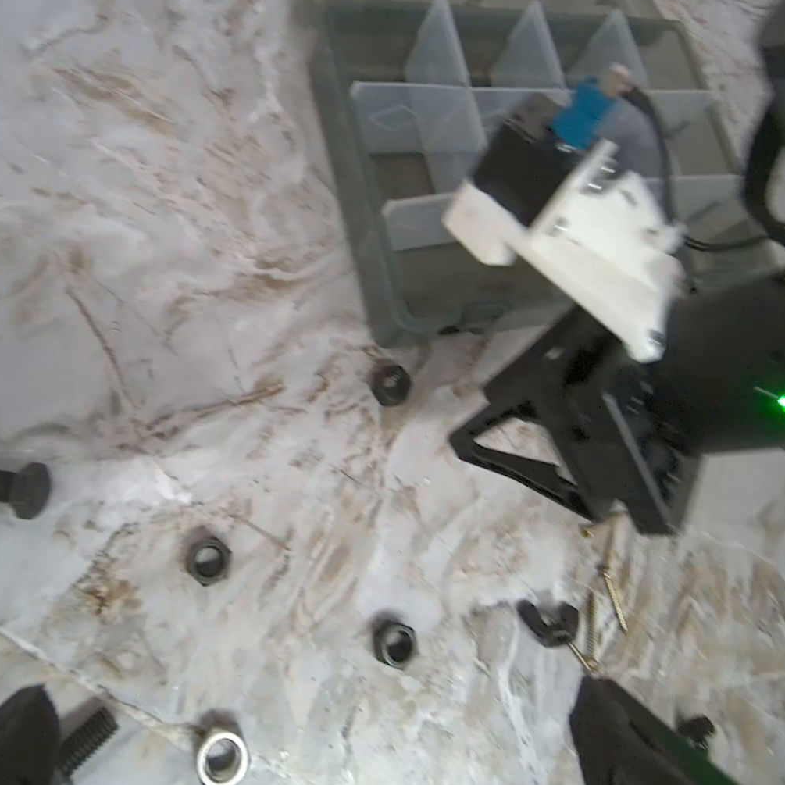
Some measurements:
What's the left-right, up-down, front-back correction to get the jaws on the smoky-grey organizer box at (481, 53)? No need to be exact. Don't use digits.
right: twelve centimetres, then up: fourteen centimetres, then forward: thirty-nine centimetres

